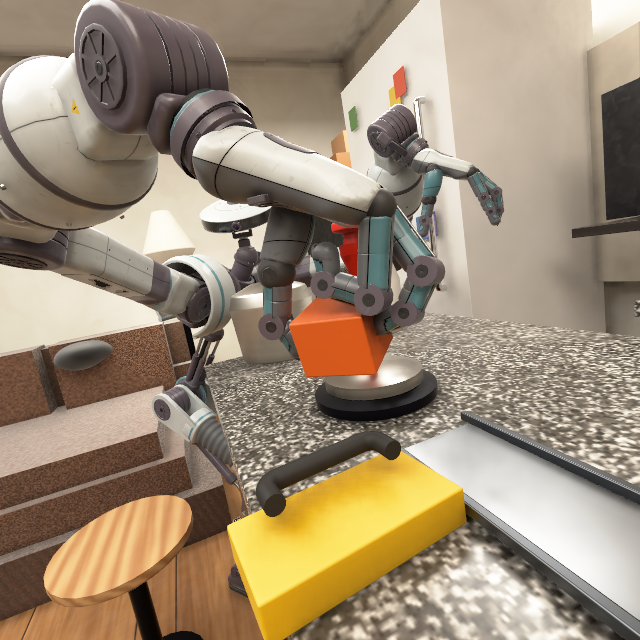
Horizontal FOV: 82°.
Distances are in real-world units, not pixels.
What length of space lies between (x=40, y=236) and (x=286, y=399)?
0.418 m

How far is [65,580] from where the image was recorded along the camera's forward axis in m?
0.889

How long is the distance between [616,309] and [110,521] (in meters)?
2.067

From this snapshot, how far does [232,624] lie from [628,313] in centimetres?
192.7

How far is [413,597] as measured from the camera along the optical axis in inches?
8.90

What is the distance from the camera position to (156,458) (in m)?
1.640

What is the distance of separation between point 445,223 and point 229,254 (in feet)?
6.783

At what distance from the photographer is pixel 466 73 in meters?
1.195

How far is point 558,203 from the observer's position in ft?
4.580

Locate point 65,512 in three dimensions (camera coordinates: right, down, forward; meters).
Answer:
(-1.029, 0.778, 1.491)

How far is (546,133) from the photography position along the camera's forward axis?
4.403 feet

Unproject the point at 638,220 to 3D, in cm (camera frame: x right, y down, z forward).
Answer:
(88.0, -27.5, 101.9)

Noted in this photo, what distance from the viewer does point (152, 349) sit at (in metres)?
2.326

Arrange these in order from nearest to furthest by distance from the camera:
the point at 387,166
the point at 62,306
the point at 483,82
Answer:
the point at 387,166 < the point at 483,82 < the point at 62,306

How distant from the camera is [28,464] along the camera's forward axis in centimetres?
151.5

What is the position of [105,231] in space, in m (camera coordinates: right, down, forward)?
(-1.556, -0.642, 2.675)

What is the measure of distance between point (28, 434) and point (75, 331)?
97.5 centimetres

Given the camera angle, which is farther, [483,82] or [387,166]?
[483,82]

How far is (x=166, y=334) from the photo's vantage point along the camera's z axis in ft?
8.098

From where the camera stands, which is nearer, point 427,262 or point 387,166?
point 427,262

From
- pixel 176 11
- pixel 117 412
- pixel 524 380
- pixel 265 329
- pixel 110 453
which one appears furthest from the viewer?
pixel 176 11

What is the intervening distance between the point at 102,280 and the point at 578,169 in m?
1.658

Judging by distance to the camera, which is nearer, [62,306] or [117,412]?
[117,412]
